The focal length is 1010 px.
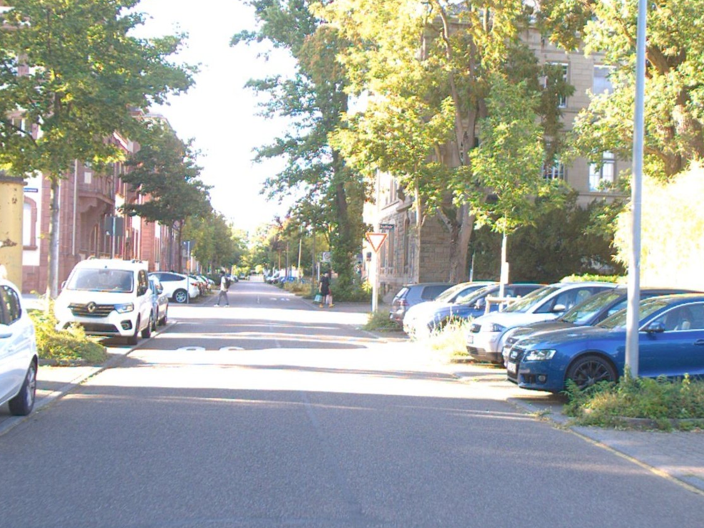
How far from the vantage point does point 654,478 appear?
830 centimetres

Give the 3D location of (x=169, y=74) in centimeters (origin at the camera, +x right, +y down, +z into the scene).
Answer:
(-354, -350, 1968)

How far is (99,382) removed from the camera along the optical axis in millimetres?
14842

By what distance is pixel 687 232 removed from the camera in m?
23.9

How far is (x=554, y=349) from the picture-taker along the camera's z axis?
13.2 meters

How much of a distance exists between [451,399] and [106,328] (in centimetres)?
1047

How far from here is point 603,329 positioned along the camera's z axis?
13.7 m

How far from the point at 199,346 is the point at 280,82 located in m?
43.5

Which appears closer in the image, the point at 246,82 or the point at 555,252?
the point at 555,252

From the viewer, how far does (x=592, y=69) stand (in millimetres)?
65719

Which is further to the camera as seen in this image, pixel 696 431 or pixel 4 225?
pixel 4 225

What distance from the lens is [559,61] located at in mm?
65484

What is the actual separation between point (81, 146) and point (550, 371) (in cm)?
937

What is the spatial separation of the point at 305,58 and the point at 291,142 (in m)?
10.7

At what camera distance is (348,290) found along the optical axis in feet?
200

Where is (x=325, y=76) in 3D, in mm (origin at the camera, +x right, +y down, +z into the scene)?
(-1400, -9325, 52727)

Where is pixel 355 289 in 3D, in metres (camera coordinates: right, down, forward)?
(0.21, 1.46, 60.78)

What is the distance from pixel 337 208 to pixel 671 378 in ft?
163

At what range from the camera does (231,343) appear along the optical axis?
23.7 metres

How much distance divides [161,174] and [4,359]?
165ft

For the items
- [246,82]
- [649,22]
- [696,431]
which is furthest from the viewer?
[246,82]

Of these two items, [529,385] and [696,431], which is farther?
[529,385]

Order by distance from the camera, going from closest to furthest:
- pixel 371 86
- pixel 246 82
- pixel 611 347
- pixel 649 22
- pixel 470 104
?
pixel 649 22 → pixel 611 347 → pixel 371 86 → pixel 470 104 → pixel 246 82
